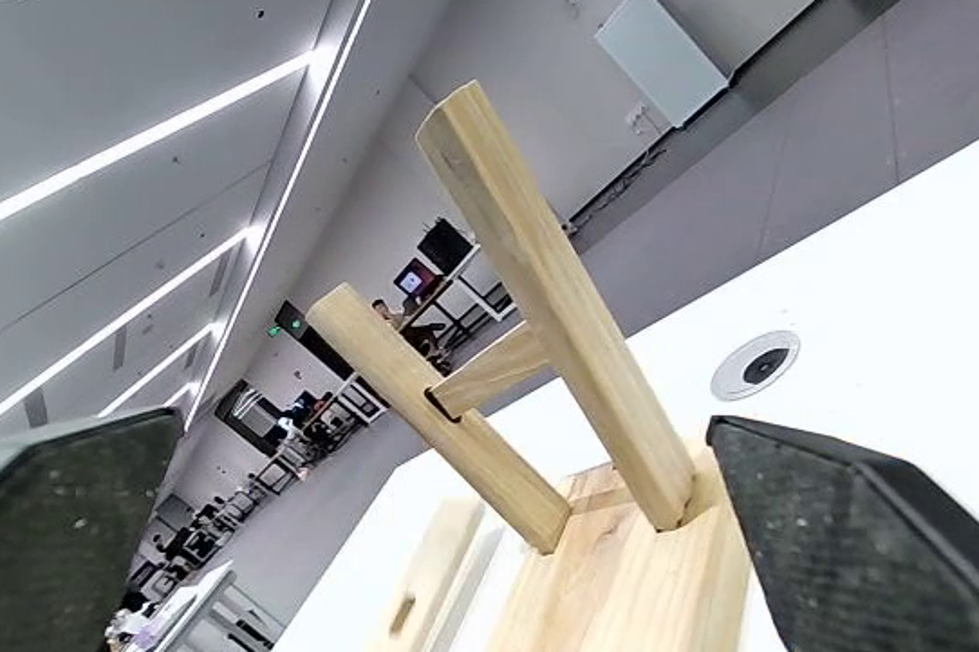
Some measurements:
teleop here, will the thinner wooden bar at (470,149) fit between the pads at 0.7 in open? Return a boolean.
false
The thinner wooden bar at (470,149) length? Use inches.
8.3 in
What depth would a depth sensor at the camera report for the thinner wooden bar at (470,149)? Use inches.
8.6 in
